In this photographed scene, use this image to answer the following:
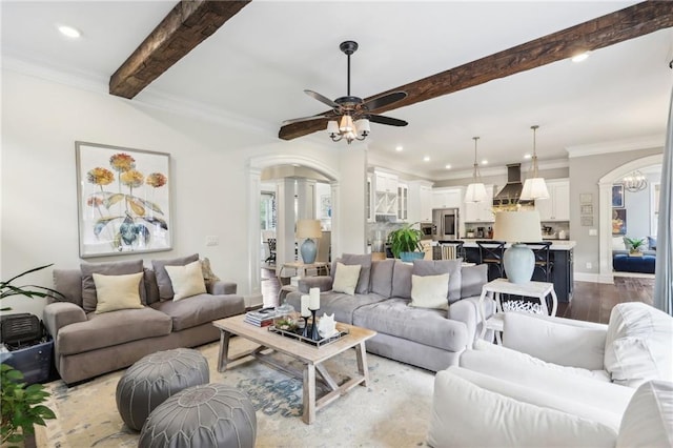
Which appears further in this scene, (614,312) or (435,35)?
(435,35)

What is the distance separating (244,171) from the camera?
499 cm

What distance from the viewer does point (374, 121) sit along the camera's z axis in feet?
10.8

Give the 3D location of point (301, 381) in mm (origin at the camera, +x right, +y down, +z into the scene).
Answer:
(-295, 1316, 2715)

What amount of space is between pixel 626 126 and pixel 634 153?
4.44 ft

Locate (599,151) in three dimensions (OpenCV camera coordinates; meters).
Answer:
(5.45, -1.49, 6.71)

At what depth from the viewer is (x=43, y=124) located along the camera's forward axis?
3.26 meters

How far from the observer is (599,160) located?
6.76 meters

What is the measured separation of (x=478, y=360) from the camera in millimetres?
1678

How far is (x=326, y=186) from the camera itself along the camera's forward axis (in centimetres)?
880

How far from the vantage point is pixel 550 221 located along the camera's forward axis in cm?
815

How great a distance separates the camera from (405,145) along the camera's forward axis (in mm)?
6547

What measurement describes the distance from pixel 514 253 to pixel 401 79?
2181 millimetres

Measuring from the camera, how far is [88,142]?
353 cm

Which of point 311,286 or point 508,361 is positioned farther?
point 311,286

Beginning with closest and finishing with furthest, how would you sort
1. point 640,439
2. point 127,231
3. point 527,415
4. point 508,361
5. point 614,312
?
point 640,439 < point 527,415 < point 508,361 < point 614,312 < point 127,231

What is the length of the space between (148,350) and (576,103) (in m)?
5.85

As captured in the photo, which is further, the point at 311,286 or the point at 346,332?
the point at 311,286

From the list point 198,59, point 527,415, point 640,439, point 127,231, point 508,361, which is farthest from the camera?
point 127,231

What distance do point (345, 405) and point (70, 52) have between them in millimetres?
3951

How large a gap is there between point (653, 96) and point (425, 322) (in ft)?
14.1

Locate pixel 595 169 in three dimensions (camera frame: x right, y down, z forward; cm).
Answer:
(544, -114, 680)

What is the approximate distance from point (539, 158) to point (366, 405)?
783cm
